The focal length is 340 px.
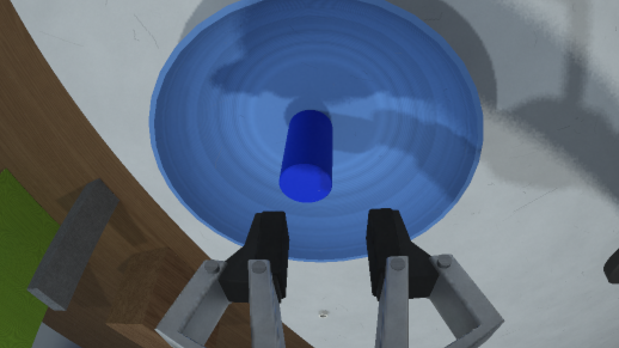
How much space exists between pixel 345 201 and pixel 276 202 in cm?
4.5

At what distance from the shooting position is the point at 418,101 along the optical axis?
17.1 cm

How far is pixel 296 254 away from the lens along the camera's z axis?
8.60 inches

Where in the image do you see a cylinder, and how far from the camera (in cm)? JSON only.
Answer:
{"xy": [307, 158], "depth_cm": 15.7}

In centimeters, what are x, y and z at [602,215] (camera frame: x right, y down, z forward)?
(28.4, 4.4, 24.7)

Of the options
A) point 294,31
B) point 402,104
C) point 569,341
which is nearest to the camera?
point 294,31

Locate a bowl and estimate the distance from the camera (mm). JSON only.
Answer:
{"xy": [338, 73], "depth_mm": 174}

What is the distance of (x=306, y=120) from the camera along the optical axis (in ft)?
0.595

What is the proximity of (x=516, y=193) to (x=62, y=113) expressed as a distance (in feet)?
4.694

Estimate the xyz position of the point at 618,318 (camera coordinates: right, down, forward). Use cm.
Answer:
(63.2, 31.1, 46.0)

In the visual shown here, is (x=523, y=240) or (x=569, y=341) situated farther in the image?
(x=569, y=341)

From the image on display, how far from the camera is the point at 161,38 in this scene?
0.168m

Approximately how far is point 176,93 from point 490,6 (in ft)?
0.539

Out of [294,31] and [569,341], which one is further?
[569,341]

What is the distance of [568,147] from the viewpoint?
7.81 inches

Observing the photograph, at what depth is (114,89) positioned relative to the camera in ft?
0.622

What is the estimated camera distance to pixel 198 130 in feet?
0.602

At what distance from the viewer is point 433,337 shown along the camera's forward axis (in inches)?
16.59

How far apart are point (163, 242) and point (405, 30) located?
167.8 centimetres
